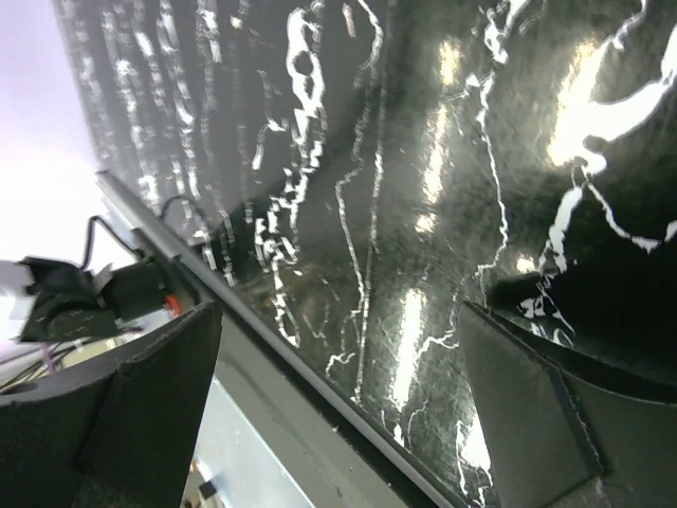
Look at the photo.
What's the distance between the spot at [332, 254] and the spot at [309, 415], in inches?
5.9 inches.
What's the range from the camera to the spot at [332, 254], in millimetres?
218 millimetres.
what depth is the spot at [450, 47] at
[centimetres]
13.0 centimetres.
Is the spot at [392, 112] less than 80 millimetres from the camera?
No.
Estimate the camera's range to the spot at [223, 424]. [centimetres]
52.4 centimetres.
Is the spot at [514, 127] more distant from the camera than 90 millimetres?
Yes.
